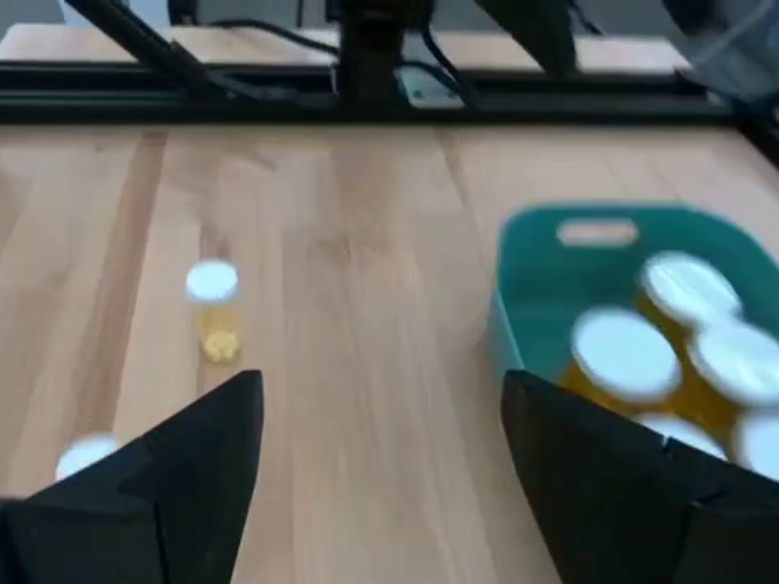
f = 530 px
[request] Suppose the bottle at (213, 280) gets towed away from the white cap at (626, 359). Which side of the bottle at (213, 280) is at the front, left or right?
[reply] left
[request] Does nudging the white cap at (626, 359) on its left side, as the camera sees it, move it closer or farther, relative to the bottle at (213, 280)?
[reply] farther
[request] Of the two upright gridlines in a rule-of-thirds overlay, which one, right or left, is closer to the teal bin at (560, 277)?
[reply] right
